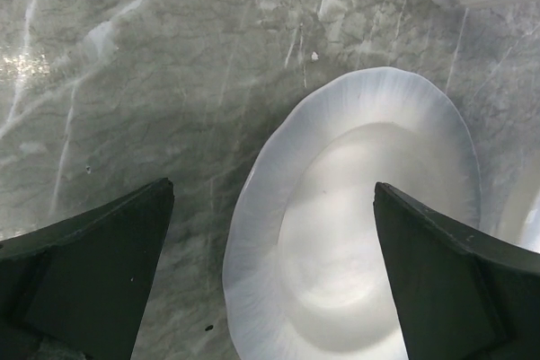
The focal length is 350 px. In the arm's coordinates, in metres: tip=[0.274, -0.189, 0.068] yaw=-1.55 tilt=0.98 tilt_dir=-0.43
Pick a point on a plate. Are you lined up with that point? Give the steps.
Plate: at (359, 216)
Spot straight below the gripper: (254, 183)
Gap right in the picture ≈ 0.100 m
Gap up in the picture ≈ -0.035 m
Picture right, in the arm's axes = (cos(yaw), sin(yaw)) = (cos(-1.55), sin(-1.55)) = (0.021, -1.000)
Picture up, in the arm's axes = (-sin(yaw), cos(yaw)) = (1.000, 0.021)
Move = gap right * picture right + gap up * picture up = 0.100 * (0.021, -1.000) + (-0.035) * (1.000, 0.021) = (-0.033, -0.101) m
Goal = tip + move = (0.274, -0.189) + (-0.033, -0.101) = (0.241, -0.290) m
Length of the move = sqrt((-0.033)^2 + (-0.101)^2) = 0.106 m
Lined up (within 0.02 m)? 0.106 >= 0.02, so no
